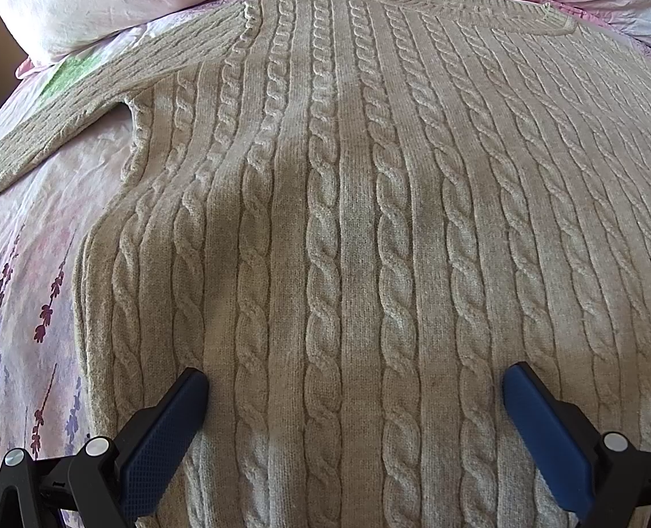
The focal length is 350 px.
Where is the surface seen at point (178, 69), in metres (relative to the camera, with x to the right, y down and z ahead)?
(-0.096, -0.123, 0.187)

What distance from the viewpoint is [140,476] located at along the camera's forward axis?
6.3 centimetres

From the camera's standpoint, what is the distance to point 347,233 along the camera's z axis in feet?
0.409

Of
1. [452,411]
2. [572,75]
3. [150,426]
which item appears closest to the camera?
[150,426]

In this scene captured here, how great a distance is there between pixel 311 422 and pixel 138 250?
0.262 ft

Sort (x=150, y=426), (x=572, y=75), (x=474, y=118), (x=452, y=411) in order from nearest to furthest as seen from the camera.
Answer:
1. (x=150, y=426)
2. (x=452, y=411)
3. (x=474, y=118)
4. (x=572, y=75)

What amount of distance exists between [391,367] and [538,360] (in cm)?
5.1

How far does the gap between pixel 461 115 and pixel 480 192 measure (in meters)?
0.052

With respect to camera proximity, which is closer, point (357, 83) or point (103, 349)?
point (103, 349)

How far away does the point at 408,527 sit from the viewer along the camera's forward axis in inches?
3.23

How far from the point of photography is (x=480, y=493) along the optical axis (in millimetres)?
84

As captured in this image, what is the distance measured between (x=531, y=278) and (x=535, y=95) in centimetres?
13.1

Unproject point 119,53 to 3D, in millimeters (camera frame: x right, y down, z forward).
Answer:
(-210, -208, 262)

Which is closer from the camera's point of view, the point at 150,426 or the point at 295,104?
the point at 150,426

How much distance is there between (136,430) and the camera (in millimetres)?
74

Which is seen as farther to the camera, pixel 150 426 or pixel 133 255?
pixel 133 255

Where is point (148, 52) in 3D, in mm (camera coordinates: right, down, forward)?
(-155, -180, 235)

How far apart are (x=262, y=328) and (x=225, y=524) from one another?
0.067 m

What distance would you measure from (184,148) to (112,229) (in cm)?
6.1

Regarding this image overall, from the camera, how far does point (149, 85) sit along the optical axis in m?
0.181

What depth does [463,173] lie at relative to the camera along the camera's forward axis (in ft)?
0.441

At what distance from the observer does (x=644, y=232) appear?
0.381 feet

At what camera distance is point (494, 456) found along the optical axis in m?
0.089
